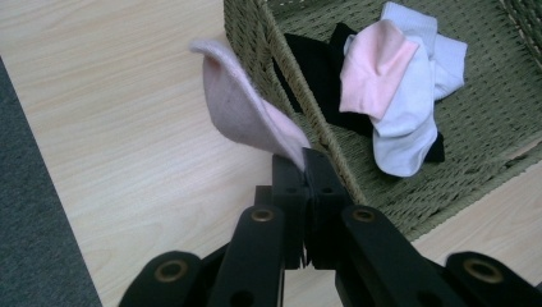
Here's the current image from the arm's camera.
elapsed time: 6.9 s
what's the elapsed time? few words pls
6.9 s

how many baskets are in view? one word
One

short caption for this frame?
Gripper holding sock beside basket

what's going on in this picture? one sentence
A black gripper holds a pale pink sock over a light wood surface, next to a woven basket with more socks in it.

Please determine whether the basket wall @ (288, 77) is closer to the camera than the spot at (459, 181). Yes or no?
yes

